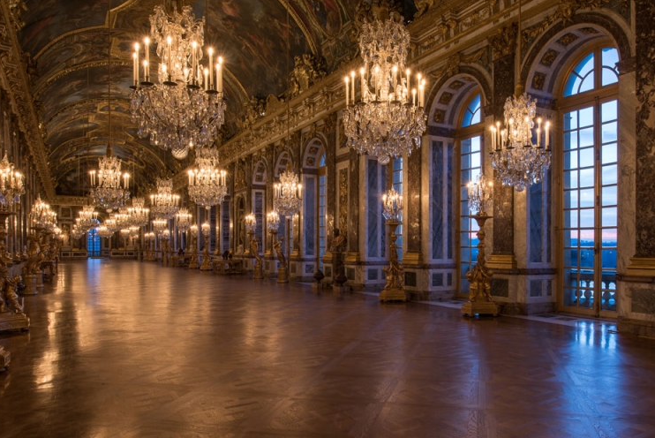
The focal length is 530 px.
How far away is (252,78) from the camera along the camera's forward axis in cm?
2140

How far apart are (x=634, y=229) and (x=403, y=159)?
5.87 m

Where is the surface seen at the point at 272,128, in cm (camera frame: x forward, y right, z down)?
(2049, -202, -341)

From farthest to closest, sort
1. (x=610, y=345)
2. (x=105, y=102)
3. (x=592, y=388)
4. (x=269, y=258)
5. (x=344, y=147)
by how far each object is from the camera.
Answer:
(x=105, y=102) > (x=269, y=258) > (x=344, y=147) > (x=610, y=345) > (x=592, y=388)

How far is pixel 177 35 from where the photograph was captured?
626cm

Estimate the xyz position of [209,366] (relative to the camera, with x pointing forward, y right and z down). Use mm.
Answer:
(5231, -1136, 1446)

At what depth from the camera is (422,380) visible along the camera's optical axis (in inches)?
180

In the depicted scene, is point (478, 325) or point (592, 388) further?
point (478, 325)

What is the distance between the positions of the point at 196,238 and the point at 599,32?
25768 mm

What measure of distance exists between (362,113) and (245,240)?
1690 centimetres

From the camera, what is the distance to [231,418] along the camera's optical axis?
3.64 metres

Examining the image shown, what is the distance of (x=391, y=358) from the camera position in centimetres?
544

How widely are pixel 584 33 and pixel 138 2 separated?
14.6 m

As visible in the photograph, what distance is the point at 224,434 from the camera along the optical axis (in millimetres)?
3316

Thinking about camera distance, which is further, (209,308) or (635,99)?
(209,308)

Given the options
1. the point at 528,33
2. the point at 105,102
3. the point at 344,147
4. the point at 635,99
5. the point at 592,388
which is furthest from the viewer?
the point at 105,102

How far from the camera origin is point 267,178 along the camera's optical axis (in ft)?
68.8

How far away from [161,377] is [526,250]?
257 inches

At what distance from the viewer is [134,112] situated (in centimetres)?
638

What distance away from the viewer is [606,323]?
773 centimetres

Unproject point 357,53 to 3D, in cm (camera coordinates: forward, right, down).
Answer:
(1379, 81, -426)

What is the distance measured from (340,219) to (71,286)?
311 inches

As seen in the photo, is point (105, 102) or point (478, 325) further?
point (105, 102)
